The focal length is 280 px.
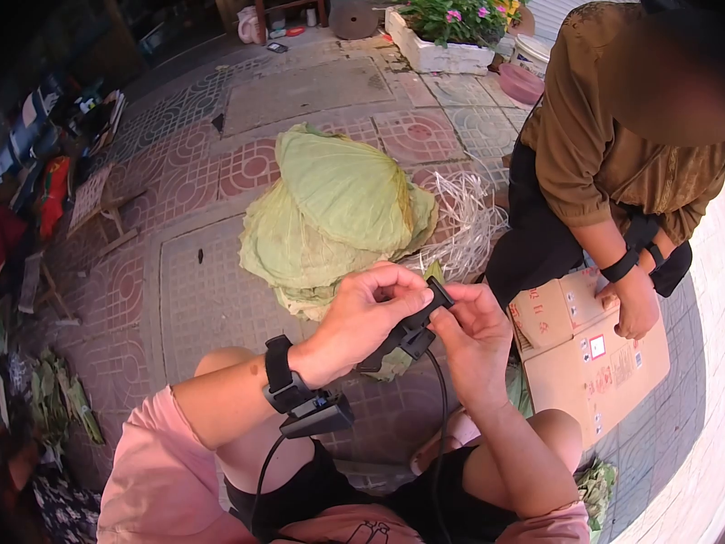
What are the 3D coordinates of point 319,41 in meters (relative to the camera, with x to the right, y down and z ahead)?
(-0.304, -1.519, 1.354)

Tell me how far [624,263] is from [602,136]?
0.182 meters

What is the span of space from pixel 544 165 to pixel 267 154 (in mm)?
956

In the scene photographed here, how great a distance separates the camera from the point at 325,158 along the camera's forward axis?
28.24 inches

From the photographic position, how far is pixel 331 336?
21.8 centimetres

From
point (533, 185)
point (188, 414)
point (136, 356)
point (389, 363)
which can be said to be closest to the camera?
point (188, 414)

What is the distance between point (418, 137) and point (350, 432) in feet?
3.344

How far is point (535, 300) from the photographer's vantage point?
1.601 feet

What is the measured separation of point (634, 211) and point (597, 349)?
0.320m

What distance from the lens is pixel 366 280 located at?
0.249m

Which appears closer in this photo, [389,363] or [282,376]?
[282,376]

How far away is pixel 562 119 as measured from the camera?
0.254m

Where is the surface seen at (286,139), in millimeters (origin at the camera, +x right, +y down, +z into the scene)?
(-230, -399, 748)

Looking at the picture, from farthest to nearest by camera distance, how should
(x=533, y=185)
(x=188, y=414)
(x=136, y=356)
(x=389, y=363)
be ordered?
(x=136, y=356)
(x=389, y=363)
(x=533, y=185)
(x=188, y=414)

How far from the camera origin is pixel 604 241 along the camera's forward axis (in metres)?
0.282

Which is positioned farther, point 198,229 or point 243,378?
point 198,229

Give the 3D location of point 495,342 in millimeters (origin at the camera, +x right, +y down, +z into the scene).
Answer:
(118, 62, 221)

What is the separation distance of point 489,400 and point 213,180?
44.75 inches

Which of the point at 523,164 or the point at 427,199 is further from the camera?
the point at 427,199

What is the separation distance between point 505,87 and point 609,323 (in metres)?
1.382

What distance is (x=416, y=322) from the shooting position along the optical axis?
26.5 centimetres

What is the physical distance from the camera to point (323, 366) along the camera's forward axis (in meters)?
0.213

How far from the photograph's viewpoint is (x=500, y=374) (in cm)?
21.8
